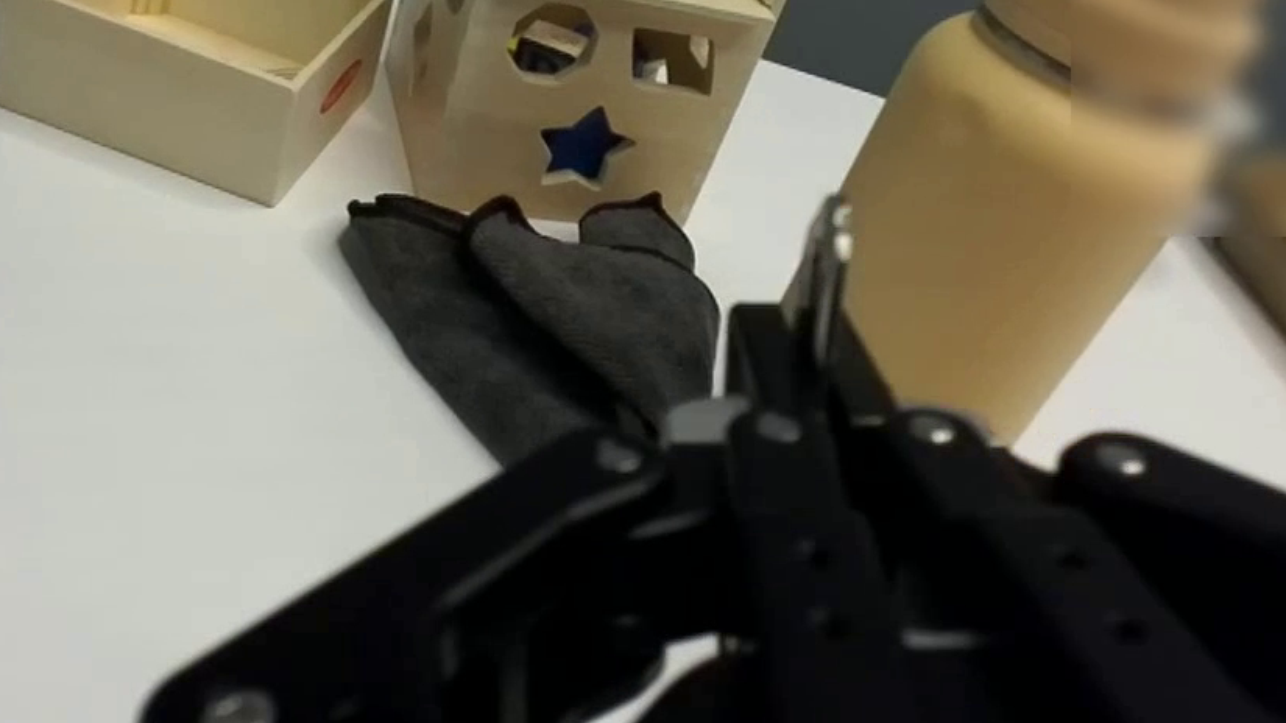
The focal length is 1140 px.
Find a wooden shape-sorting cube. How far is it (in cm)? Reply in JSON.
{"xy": [465, 66], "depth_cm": 49.5}
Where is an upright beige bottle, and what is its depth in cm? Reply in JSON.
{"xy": [979, 232], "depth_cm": 31.8}
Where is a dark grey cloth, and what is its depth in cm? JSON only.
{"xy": [541, 332], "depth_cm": 45.4}
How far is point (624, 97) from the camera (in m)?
0.527
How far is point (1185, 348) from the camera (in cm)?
66.4
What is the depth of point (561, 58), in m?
0.523
